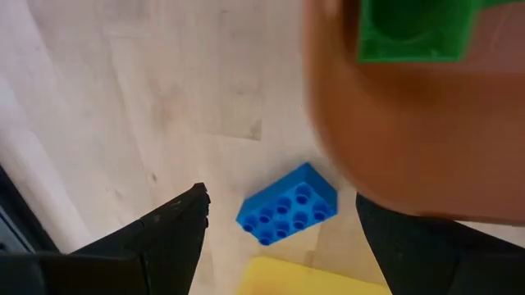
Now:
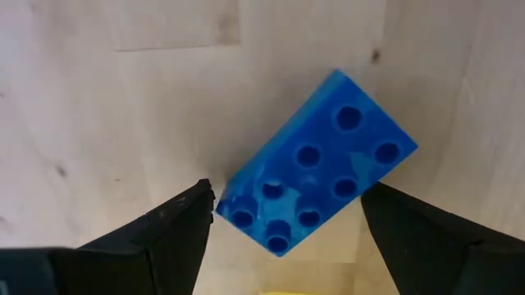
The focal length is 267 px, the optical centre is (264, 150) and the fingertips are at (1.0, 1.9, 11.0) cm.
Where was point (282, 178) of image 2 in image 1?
[268, 215]
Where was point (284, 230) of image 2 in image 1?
[269, 236]
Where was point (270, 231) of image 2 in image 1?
[262, 235]
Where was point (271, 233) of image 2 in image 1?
[262, 236]
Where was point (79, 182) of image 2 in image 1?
[163, 184]
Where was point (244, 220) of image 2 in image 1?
[249, 229]
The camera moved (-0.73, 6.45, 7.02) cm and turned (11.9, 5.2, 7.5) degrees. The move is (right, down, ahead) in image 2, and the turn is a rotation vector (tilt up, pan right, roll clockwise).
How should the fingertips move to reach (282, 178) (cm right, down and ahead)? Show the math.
Same point in image 1: (268, 215)
Lens distortion: small
Corrected for the turn = (268, 215) rotated by (-11.9, -5.2, -7.5) degrees = (256, 278)
Disparity in y = 278 - 178 = 100 px
Pixels from centre = 278 - 150 = 128 px
Depth = (focal length * move down - pixels from centre * move ahead) / disparity = (267 * 6.45 - 128 * 7.02) / 100 = (1722.15 - 898.56) / 100 = 823.59 / 100 = 8.2 cm
Right of the camera = (x - centre x) * depth / focal length = (282 - 264) * 8.2 / 267 = 0.6 cm
Down from the camera = (y - centre y) * depth / focal length = (178 - 150) * 8.2 / 267 = 0.9 cm
Offset = (right, down, depth) - fingertips = (0.6, 0.9, 8.2) - (1.0, 1.9, 11.0) = (-0.4, -1.0, -2.8) cm
Between the fingers? no
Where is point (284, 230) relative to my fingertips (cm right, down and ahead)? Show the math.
Same point in image 1: (269, 236)
Lens distortion: small
Corrected for the turn = (269, 236) rotated by (-11.9, -5.2, -7.5) degrees = (260, 303)
Disparity in y = 303 - 230 = 73 px
Pixels from centre = 303 - 150 = 153 px
Depth = (focal length * move down - pixels from centre * move ahead) / disparity = (267 * 6.45 - 153 * 7.02) / 73 = (1722.15 - 1074.06) / 73 = 648.09 / 73 = 8.9 cm
Right of the camera = (x - centre x) * depth / focal length = (284 - 264) * 8.9 / 267 = 0.7 cm
Down from the camera = (y - centre y) * depth / focal length = (230 - 150) * 8.9 / 267 = 2.7 cm
Offset = (right, down, depth) - fingertips = (0.7, 2.7, 8.9) - (1.0, 1.9, 11.0) = (-0.3, 0.8, -2.1) cm
Between the fingers? yes
